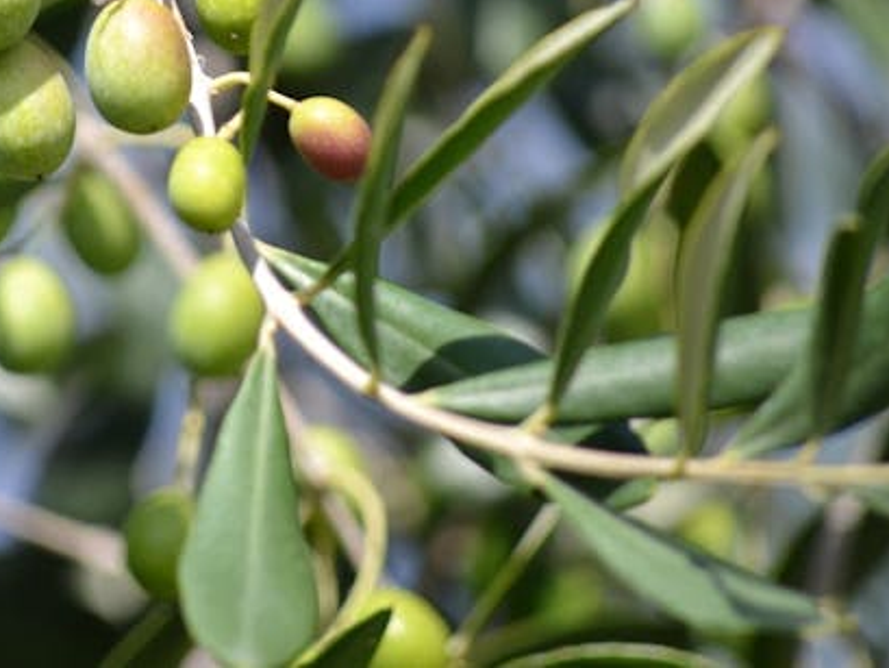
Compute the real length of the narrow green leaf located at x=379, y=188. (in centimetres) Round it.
~5 cm

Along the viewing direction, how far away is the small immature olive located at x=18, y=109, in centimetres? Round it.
~48 cm

